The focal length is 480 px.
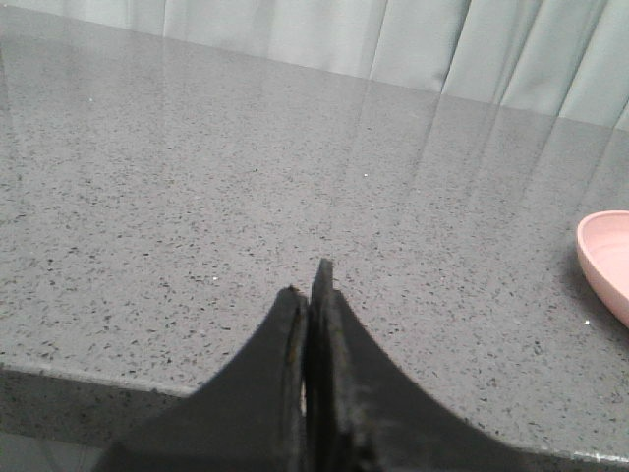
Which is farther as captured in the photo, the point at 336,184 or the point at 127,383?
the point at 336,184

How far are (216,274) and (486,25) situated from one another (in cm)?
63.0

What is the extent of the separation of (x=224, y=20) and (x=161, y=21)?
3.73 inches

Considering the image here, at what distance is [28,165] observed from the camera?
1.025 feet

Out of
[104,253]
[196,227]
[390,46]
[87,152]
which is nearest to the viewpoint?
[104,253]

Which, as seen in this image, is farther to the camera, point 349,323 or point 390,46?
point 390,46

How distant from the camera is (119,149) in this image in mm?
358

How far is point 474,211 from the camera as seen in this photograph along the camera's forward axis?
0.38 meters

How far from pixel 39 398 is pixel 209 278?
0.285 feet

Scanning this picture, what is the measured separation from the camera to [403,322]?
24.0 centimetres

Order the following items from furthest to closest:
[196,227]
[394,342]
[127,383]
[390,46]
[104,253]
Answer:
[390,46]
[196,227]
[104,253]
[394,342]
[127,383]

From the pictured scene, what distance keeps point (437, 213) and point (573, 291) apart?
0.10m

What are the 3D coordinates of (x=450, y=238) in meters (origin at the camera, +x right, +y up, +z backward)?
(0.092, -0.017, -0.329)

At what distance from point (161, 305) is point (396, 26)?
0.62 meters

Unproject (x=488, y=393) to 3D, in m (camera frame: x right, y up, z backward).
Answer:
(0.075, -0.077, -0.209)

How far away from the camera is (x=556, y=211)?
15.95 inches

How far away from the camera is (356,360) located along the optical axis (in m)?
0.08

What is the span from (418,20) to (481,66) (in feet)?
0.40

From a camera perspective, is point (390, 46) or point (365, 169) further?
point (390, 46)

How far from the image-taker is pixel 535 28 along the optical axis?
0.71 m

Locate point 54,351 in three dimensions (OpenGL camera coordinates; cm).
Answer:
(-10.0, -5.3, -18.7)

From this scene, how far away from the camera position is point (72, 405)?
183 millimetres

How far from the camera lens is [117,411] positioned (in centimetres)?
18.4
